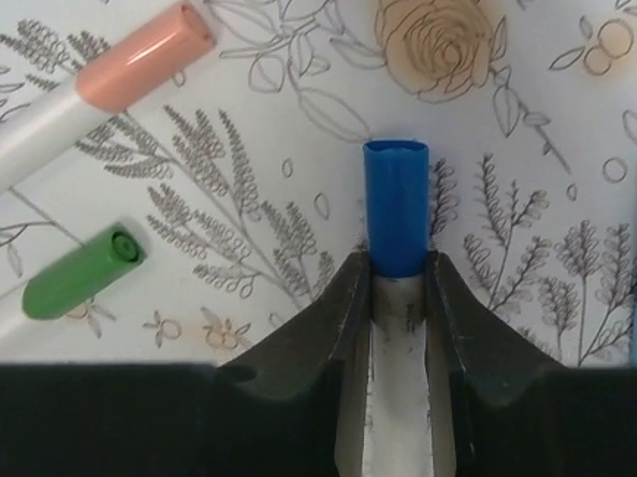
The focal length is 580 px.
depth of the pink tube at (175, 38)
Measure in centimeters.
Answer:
It's roughly 13 centimeters from the lens.
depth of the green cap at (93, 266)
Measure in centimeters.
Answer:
It's roughly 15 centimeters from the lens.
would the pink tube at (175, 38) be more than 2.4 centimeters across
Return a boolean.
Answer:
false
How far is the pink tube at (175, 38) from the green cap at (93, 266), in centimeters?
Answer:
Around 6 centimeters.
